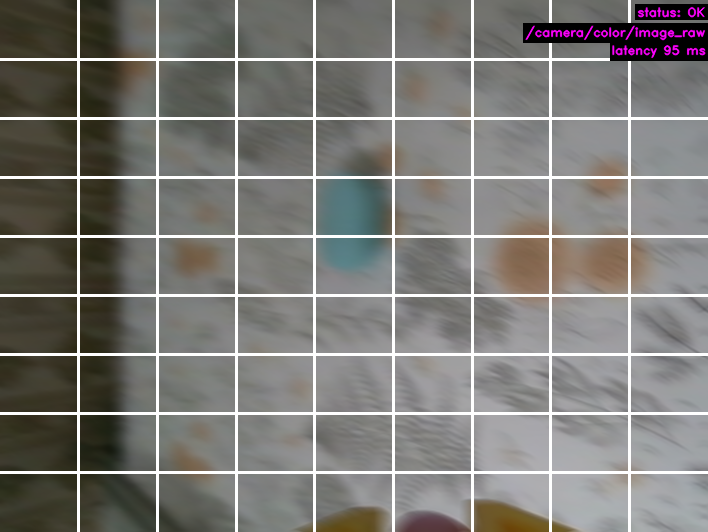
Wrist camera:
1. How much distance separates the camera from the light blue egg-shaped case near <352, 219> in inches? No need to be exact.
About 13 in from the camera.
